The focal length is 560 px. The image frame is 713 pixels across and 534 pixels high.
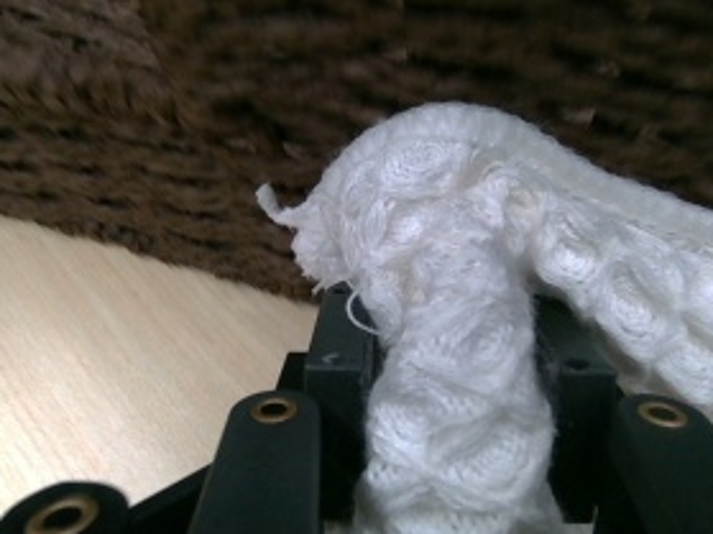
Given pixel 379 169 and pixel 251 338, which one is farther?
pixel 251 338

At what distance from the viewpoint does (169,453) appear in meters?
0.133

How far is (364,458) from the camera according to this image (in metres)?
0.073

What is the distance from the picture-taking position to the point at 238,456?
0.061 metres

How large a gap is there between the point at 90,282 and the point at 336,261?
94mm

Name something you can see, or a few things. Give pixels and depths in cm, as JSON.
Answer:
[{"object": "cloth", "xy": [504, 292], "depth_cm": 7.6}]

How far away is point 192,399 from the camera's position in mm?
140

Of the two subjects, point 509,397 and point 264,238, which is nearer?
point 509,397

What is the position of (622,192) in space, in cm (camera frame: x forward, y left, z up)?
(7.7, -3.8, 1.0)

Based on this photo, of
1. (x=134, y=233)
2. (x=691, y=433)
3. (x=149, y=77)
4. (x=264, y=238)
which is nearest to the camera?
(x=691, y=433)

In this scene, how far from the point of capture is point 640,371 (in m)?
0.083

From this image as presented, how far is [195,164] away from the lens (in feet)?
0.357

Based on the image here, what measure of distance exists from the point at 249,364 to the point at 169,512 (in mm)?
81

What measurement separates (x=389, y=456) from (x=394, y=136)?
1.65 inches

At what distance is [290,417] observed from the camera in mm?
68

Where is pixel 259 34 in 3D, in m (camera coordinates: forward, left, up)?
(0.073, 0.012, 0.030)

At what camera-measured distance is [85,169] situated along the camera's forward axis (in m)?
0.124
